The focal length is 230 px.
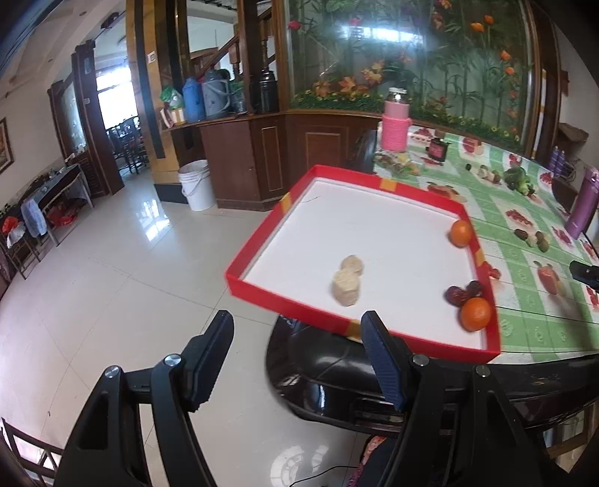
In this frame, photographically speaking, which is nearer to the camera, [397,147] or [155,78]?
[397,147]

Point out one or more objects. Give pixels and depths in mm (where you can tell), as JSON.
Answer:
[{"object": "red-rimmed tray", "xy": [285, 296]}, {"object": "pale tiled floor", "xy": [112, 262], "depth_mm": 1392}]

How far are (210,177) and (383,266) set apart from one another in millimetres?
1715

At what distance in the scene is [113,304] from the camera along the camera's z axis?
1.103m

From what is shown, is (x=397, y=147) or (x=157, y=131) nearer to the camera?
(x=397, y=147)

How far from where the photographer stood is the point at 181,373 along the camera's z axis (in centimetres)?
6.6

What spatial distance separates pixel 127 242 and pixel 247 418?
1.674m

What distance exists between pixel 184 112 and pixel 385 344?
6.144 ft

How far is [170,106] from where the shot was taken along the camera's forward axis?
1304mm

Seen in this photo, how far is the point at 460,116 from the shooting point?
1.012m

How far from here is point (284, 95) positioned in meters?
1.242

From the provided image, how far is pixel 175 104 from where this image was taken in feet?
4.233

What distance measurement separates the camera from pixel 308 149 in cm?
144.4

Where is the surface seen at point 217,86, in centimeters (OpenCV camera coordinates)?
(-51.5, -107.2, 113.5)

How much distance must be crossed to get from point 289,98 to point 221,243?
3.509 ft

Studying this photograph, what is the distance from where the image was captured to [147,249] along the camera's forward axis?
1.482 metres

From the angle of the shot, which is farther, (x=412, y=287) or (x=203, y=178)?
(x=203, y=178)

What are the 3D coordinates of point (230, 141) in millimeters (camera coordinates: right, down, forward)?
(-448, -749, 1381)
